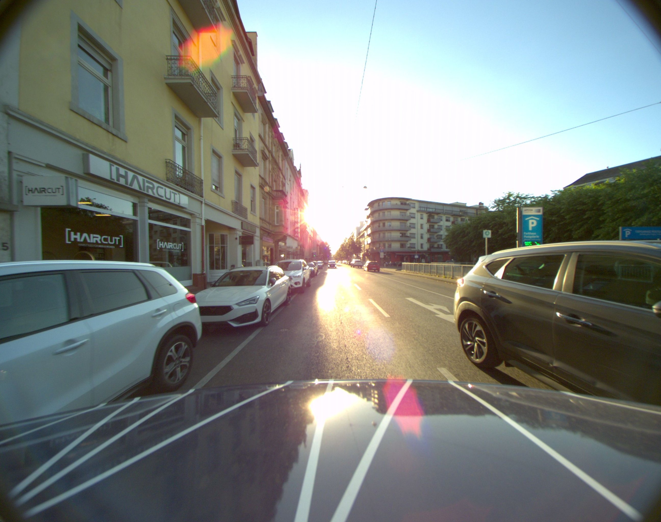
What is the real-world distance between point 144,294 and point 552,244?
95.2ft

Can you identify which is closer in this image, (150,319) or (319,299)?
(150,319)

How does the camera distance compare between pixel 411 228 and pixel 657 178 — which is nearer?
pixel 657 178

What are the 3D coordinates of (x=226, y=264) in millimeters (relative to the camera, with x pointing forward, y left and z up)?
(15900, 7204, -63)

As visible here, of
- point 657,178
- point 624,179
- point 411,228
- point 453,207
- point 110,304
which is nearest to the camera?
point 110,304

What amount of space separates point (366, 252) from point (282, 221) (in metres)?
52.9

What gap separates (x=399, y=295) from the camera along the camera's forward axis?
34.6 feet

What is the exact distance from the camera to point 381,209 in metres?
62.5

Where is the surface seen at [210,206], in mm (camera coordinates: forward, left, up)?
(11930, 6255, 2946)

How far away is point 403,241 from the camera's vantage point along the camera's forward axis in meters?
63.0

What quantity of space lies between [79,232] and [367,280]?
1665cm

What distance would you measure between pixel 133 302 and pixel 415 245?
222 feet

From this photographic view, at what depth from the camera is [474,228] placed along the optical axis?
102 feet

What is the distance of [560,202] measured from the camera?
21.6 m

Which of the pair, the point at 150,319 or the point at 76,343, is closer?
the point at 76,343

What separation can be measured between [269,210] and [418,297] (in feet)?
59.3

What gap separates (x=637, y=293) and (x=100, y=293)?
439 centimetres

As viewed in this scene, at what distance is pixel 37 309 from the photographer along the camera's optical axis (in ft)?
5.81

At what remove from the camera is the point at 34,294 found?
174 centimetres

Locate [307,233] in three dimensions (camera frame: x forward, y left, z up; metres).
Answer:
(58.65, 6.10, 7.50)

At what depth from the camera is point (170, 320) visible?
9.44 feet

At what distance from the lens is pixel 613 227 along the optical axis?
49.7 ft

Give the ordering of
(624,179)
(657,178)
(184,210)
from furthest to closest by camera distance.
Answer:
(624,179) → (657,178) → (184,210)
